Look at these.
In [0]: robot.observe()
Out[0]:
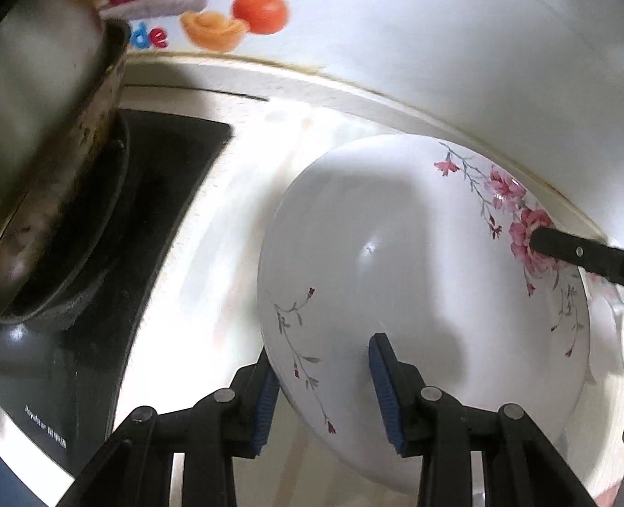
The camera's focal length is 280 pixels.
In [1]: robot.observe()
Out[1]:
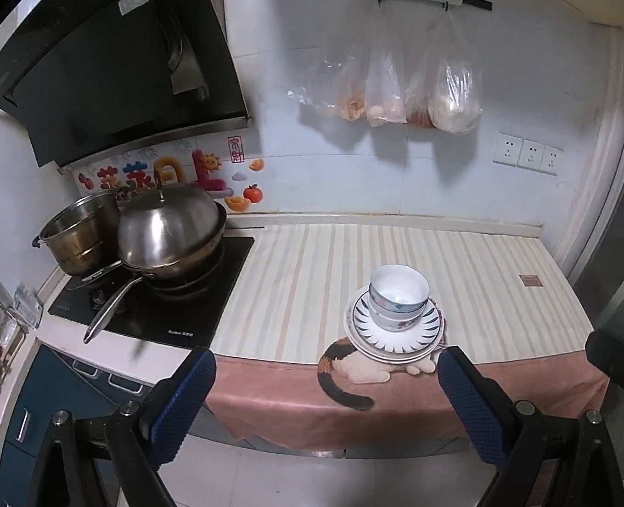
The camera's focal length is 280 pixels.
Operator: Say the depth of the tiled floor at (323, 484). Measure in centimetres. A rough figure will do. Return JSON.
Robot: {"estimate_cm": 85}
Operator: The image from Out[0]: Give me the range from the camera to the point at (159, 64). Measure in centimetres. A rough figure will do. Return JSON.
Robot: {"estimate_cm": 28}
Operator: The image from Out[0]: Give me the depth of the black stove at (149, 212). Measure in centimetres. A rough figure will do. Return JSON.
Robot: {"estimate_cm": 25}
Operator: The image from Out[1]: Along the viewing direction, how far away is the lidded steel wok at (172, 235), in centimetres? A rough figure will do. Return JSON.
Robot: {"estimate_cm": 56}
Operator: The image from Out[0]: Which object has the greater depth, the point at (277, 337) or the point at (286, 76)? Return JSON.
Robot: {"estimate": "point at (286, 76)"}
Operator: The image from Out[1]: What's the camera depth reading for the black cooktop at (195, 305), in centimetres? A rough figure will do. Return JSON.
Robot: {"estimate_cm": 63}
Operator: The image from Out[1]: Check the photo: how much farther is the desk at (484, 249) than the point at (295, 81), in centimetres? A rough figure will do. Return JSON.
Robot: {"estimate_cm": 17}
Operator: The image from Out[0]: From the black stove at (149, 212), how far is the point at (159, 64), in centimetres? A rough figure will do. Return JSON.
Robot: {"estimate_cm": 23}
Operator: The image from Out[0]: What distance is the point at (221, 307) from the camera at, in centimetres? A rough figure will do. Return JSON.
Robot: {"estimate_cm": 24}
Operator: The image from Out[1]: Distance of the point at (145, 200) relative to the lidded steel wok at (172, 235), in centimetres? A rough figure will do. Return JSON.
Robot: {"estimate_cm": 12}
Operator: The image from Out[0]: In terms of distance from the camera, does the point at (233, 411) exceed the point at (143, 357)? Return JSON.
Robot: {"estimate": false}
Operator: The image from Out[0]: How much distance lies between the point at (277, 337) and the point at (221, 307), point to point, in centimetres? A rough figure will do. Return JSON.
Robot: {"estimate_cm": 14}
